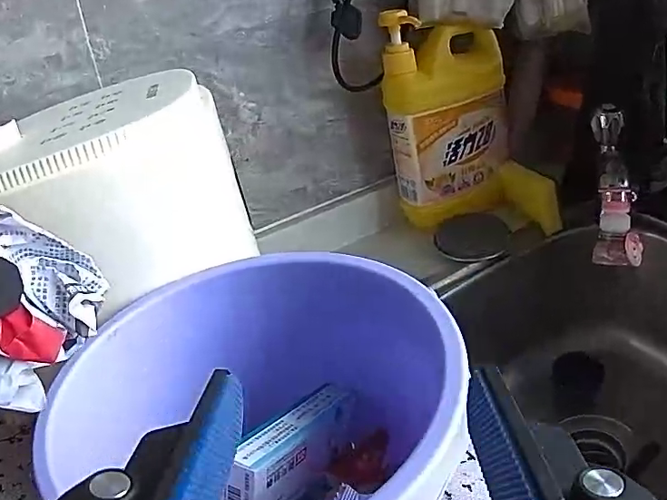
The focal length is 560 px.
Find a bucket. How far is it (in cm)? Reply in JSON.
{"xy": [292, 326], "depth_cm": 31.9}
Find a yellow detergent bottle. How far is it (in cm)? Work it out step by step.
Location: (443, 101)
Endpoints: (439, 25), (450, 217)
Apparent size = √((450 − 439)² + (217 − 25)²) = 192 px
Real size ≈ 20.9 cm
Distance from the camera = focal length × real size / apparent size = 560 × 20.9 / 192 = 61.0 cm
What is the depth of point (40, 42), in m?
0.425
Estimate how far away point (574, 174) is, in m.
0.638
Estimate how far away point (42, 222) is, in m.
0.270
